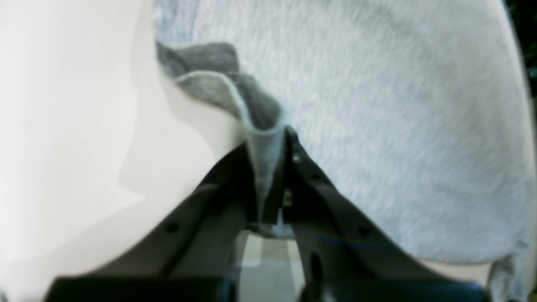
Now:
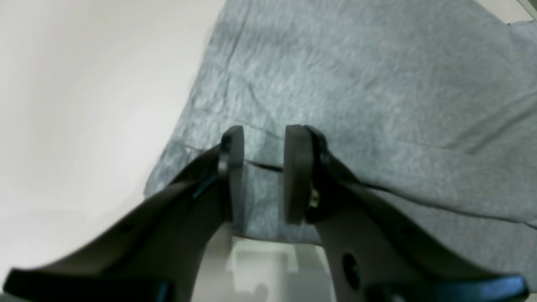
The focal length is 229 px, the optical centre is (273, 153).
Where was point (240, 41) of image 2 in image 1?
out of view
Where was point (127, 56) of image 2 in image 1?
out of view
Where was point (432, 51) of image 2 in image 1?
out of view
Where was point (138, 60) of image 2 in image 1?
out of view
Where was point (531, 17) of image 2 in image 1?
out of view
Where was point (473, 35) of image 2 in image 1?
out of view
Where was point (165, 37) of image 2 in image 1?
out of view
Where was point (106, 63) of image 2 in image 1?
out of view
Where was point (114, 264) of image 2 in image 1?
on the gripper
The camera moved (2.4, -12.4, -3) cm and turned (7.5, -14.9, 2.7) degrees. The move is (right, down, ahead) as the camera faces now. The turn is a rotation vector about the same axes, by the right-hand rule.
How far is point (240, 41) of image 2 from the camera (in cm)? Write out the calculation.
In image 1: out of view, so can't triangulate
Estimated depth ≈ 19.0 cm
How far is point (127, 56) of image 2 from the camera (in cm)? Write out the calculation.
In image 1: out of view, so can't triangulate
Estimated depth ≈ 16.3 cm
